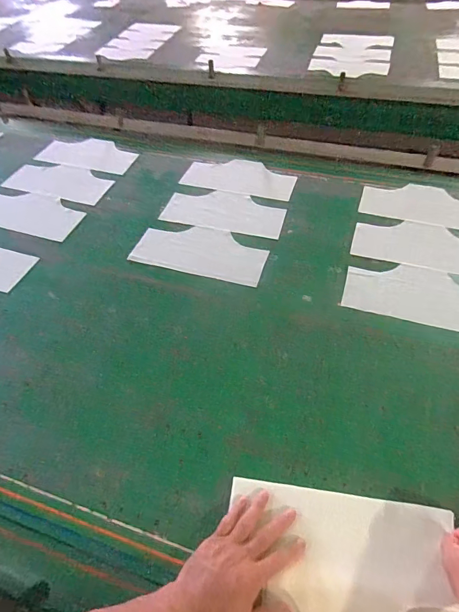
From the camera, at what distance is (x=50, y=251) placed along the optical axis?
0.98m

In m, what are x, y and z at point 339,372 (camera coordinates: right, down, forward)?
(0.206, 0.124, 0.714)

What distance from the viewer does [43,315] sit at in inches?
33.02

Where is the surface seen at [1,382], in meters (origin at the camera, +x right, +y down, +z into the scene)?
(-0.461, 0.155, 0.770)

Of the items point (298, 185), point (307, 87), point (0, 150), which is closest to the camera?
point (298, 185)

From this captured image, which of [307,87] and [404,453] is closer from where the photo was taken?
[404,453]

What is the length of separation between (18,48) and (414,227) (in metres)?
2.32

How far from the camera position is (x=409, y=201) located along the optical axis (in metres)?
1.03

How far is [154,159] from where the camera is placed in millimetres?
1299

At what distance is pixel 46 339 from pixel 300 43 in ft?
6.53

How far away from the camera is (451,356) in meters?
0.74

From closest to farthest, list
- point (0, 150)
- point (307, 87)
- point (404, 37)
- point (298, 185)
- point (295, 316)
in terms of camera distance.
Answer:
point (295, 316) → point (298, 185) → point (0, 150) → point (307, 87) → point (404, 37)

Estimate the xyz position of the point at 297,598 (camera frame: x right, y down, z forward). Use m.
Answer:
(0.090, 0.385, 0.502)

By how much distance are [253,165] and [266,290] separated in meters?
0.54

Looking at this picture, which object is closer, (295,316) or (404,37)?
(295,316)

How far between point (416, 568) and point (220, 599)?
0.27 metres

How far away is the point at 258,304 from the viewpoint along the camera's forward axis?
32.48 inches

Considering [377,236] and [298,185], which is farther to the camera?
[298,185]

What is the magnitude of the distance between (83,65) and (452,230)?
2.06m

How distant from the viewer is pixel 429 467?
0.62 m

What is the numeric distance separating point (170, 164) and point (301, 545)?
1155mm

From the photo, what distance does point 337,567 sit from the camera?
1.726 ft

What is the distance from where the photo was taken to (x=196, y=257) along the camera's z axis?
93.0 cm
